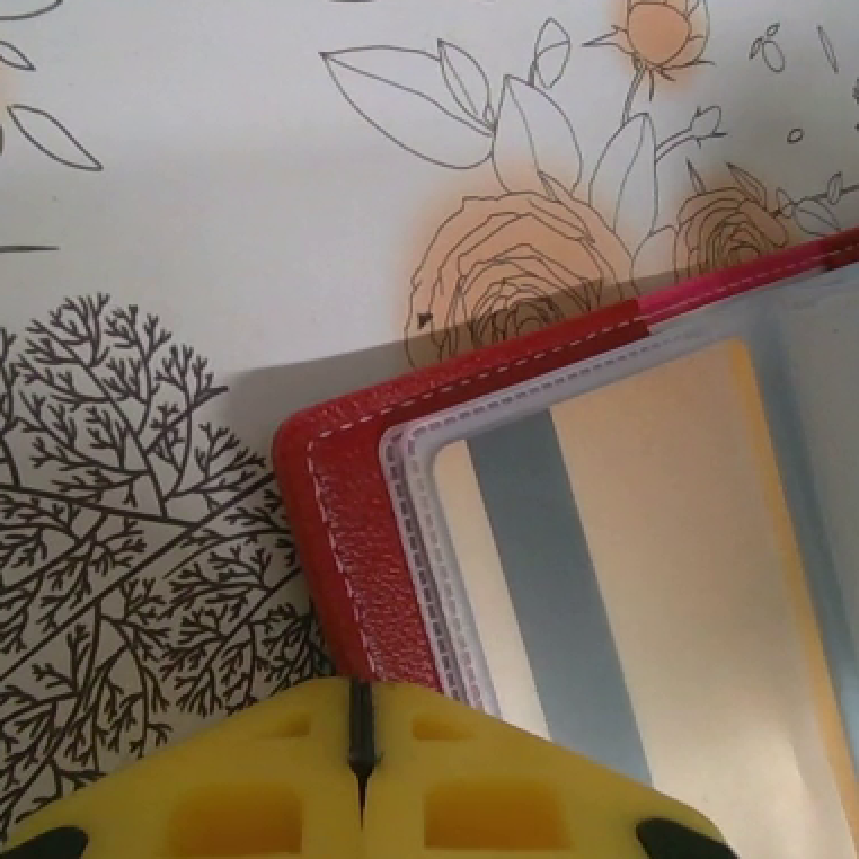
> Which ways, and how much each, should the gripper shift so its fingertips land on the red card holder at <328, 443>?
Move the gripper 0.004 metres left, 0.026 metres up and 0.015 metres forward.
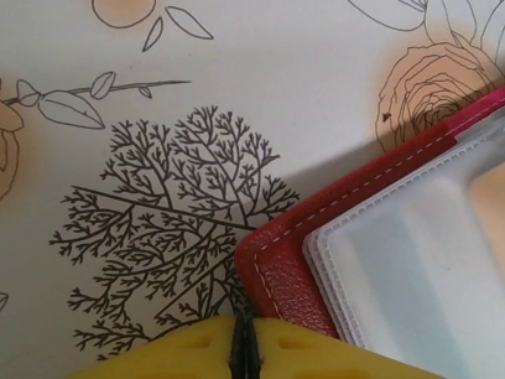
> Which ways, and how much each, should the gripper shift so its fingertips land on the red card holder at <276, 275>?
Move the gripper 0.006 metres right, 0.011 metres up and 0.006 metres forward.
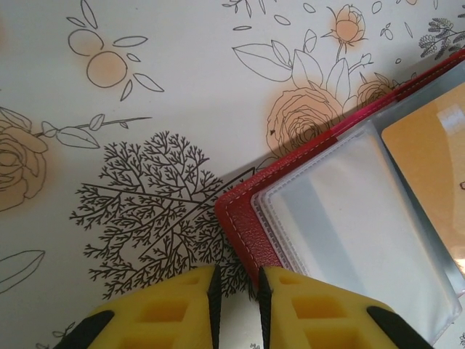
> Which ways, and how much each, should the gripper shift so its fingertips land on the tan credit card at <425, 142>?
Move the gripper 0.076 metres right, 0.034 metres up and 0.040 metres forward.
